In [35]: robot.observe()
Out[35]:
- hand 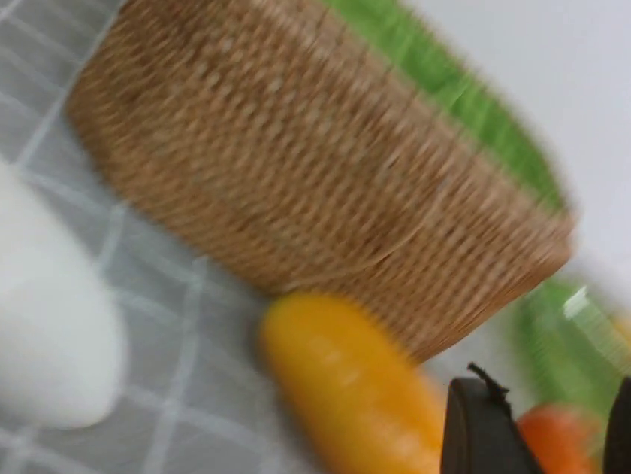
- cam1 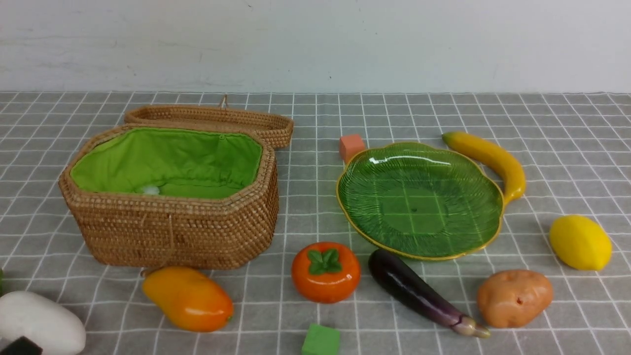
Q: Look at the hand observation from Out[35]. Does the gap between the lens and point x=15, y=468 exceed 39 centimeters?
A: No
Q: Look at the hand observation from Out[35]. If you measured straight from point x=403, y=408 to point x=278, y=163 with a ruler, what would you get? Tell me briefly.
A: Straight line: 12.0 centimeters.
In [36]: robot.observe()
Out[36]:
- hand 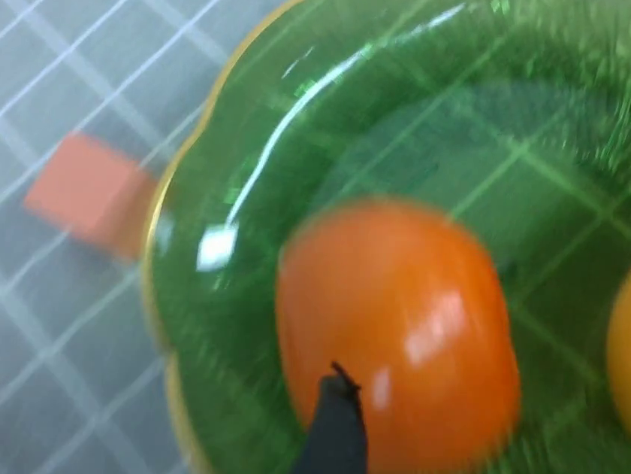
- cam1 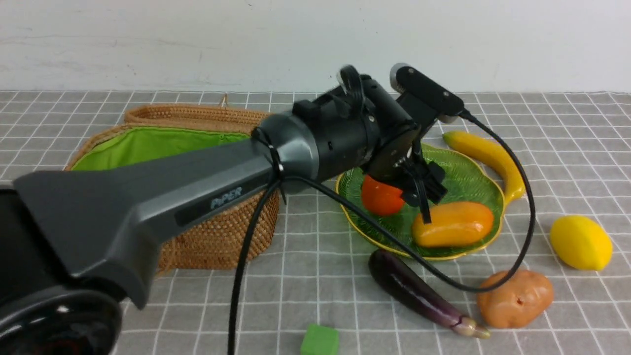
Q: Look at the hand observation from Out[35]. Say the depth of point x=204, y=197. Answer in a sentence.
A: The depth is 31.7 centimeters.
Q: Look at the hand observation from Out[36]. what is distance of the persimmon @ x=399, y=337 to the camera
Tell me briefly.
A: Depth: 14.7 centimeters.
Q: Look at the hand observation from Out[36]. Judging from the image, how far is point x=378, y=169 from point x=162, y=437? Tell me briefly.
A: Looks like 13.7 centimeters.
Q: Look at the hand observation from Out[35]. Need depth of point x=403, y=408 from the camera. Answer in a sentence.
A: The camera is 28.9 centimeters from point x=403, y=408.
